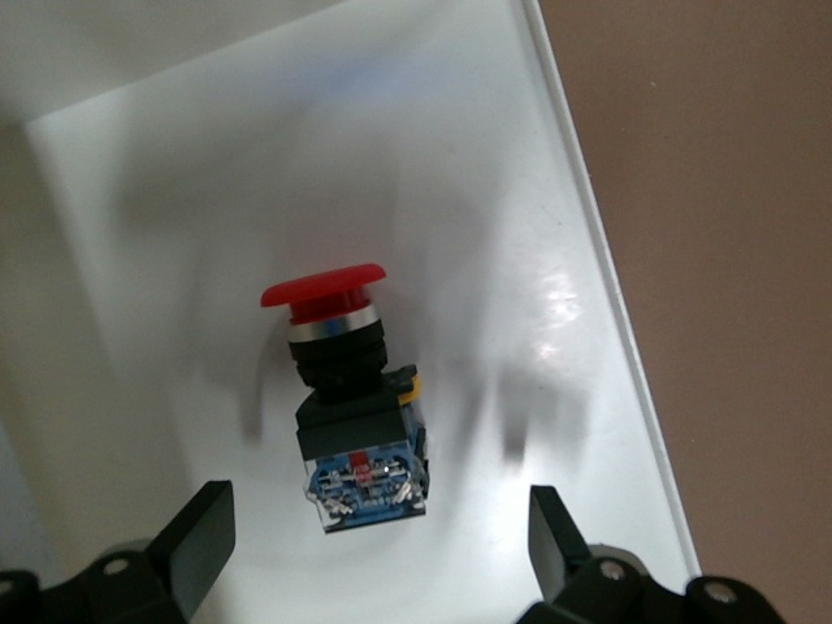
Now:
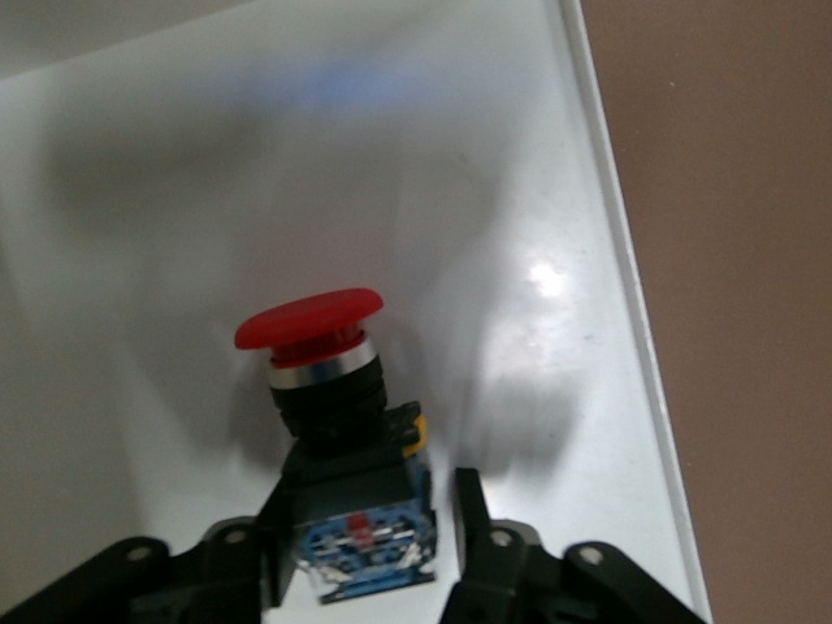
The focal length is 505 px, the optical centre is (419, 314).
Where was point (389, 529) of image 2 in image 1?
[386, 468]
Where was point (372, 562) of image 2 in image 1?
[370, 496]
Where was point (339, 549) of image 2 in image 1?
[343, 483]
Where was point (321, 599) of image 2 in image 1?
[327, 529]
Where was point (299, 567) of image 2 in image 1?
[309, 499]
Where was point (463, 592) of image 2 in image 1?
on the gripper
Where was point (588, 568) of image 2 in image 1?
on the gripper
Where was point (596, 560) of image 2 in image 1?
on the gripper
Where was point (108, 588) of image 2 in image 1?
on the gripper
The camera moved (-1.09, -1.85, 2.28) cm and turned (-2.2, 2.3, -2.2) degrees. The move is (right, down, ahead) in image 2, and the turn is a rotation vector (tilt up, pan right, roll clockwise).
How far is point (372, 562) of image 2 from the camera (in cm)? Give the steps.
Same point in image 1: (370, 496)
Lens distortion: small
Without the rotation = (370, 496) rotated by (2.2, -2.3, 2.2) degrees = (344, 473)
Shift in y = 473 - 562 = -89 px
Pixels from centre = 473 - 314 = 159 px
Depth = (focal length * move down - pixels from centre * move ahead) / shift = (505 * (-1.85) - 159 * 2.28) / (-89) = (-934.25 - 362.52) / (-89) = -1296.77 / (-89) = 14.6 cm
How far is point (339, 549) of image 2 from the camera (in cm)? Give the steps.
Same point in image 1: (343, 483)
Lens distortion: small
Without the rotation = (343, 483) rotated by (2.2, -2.3, 2.2) degrees = (317, 459)
Shift in y = 459 - 549 = -90 px
Pixels from centre = 459 - 314 = 145 px
Depth = (focal length * move down - pixels from centre * move ahead) / shift = (505 * (-1.85) - 145 * 2.28) / (-90) = (-934.25 - 330.6) / (-90) = -1264.85 / (-90) = 14.1 cm
